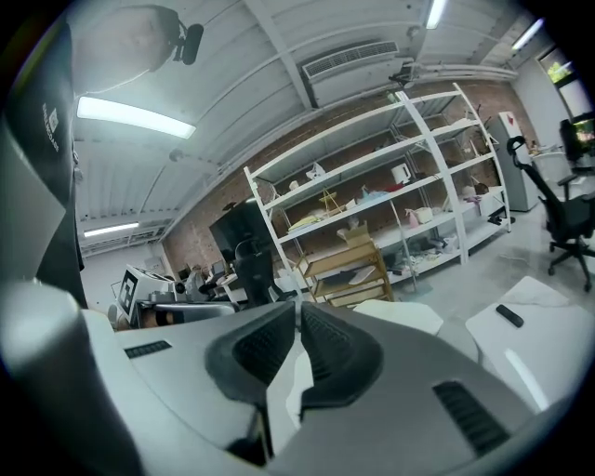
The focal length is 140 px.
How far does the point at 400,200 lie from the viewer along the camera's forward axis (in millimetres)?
1675

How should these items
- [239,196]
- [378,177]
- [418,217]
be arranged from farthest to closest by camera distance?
[239,196]
[378,177]
[418,217]

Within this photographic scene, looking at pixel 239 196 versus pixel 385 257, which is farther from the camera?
pixel 239 196

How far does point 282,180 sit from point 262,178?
16.93 inches

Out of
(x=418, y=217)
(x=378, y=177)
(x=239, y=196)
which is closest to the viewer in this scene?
(x=418, y=217)

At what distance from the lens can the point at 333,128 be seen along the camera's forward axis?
47.87 inches

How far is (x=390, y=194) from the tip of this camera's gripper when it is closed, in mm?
1452

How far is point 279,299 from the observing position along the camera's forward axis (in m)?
1.36

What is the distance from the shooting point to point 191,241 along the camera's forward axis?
10.733ft

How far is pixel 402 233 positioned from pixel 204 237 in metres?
3.79

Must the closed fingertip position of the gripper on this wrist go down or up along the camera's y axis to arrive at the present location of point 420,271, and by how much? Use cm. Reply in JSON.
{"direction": "down", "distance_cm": 31.0}

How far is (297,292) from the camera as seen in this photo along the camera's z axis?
164.1 cm

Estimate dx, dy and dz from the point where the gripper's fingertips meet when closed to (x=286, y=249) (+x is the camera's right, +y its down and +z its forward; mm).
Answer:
(-191, 157, 2176)

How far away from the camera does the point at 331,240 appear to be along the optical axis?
2.06 metres

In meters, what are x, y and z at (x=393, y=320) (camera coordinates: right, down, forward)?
(0.437, 0.385, 0.521)

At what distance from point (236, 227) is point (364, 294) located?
195.5 cm

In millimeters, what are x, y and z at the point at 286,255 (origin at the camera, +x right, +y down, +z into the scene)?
(-199, 303, 2293)

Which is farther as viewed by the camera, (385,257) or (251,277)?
(385,257)

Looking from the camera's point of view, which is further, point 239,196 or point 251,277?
point 239,196

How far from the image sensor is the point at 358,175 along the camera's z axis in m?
1.78

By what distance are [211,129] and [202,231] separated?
7.566ft

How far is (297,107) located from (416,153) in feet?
6.44

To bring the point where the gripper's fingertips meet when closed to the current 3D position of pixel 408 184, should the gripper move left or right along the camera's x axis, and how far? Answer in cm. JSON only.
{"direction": "right", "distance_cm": 107.7}

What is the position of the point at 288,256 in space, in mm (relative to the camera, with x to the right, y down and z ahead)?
(-168, 317, 2286)

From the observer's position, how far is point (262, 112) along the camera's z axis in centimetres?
170.8

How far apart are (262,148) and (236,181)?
2.630 ft

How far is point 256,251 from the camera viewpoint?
1302 mm
